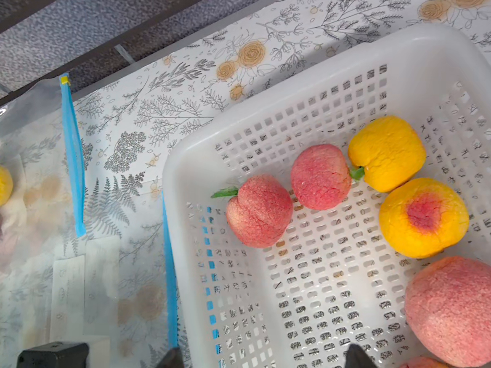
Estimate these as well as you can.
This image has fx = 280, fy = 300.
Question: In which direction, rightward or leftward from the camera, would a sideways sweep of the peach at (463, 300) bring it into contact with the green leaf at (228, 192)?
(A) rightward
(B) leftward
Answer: (B) leftward

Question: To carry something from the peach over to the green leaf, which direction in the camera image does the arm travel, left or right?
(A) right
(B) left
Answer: (B) left

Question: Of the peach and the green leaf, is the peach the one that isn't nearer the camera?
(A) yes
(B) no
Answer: (B) no

